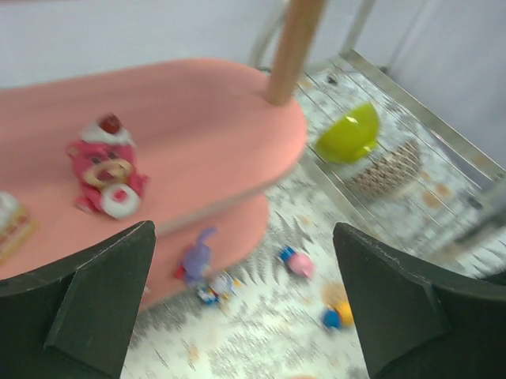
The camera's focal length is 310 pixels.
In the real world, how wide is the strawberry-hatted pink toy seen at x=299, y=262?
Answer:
27 mm
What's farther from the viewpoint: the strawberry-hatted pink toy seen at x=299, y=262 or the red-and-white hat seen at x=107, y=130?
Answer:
the strawberry-hatted pink toy
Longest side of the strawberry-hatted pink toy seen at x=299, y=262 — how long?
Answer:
49 mm
